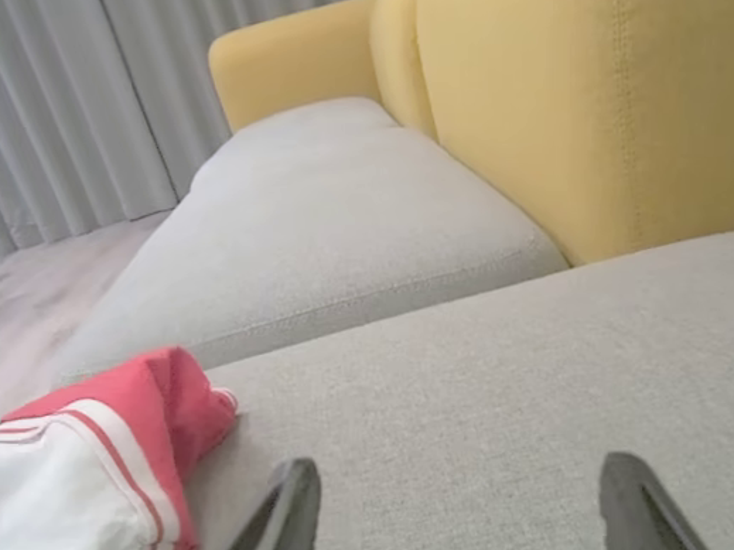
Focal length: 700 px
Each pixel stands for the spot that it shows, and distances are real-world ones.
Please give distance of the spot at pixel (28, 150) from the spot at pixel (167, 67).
2.7 feet
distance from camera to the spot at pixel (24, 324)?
8.1 feet
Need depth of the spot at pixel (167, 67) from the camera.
12.5 feet
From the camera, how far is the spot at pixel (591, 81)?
2.1 feet
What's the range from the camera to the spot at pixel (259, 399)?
1.4 feet
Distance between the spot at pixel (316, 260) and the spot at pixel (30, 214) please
11.8 feet
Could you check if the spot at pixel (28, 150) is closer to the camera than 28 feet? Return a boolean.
True
